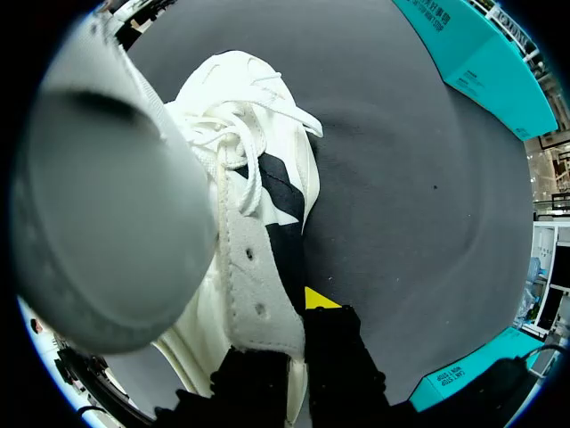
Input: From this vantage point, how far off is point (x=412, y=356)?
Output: 0.147 meters
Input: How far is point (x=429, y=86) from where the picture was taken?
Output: 0.148 meters
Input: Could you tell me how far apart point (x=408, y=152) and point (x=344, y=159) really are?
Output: 0.067 meters
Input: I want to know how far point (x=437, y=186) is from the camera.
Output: 0.148 meters
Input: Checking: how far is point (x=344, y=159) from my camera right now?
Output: 0.148 meters
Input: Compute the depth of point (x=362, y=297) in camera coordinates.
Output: 0.147 meters
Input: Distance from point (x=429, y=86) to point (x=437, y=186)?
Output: 0.140 meters
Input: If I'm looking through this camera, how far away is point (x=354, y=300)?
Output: 0.148 meters
